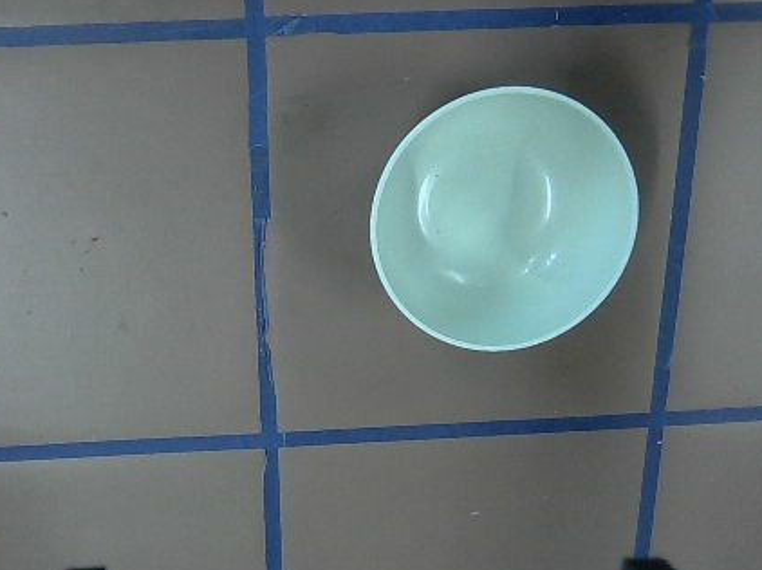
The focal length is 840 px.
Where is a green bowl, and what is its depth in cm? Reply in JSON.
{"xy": [504, 211], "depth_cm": 46.9}
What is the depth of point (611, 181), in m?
0.430
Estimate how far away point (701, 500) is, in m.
0.542
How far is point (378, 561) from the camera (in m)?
0.543
